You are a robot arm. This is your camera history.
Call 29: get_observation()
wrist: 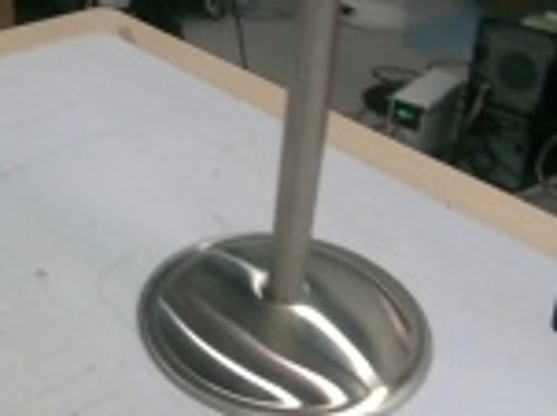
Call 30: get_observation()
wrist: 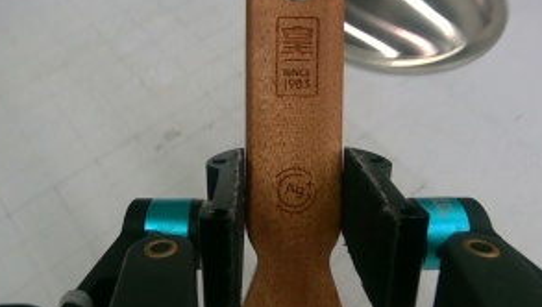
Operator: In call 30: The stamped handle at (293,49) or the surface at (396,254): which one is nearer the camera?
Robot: The surface at (396,254).
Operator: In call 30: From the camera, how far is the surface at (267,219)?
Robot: 9.5 centimeters.
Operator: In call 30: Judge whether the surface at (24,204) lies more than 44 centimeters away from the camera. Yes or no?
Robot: No.
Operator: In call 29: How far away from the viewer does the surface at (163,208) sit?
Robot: 51.1 centimeters.
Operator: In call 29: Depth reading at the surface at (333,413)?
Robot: 37.9 centimeters.
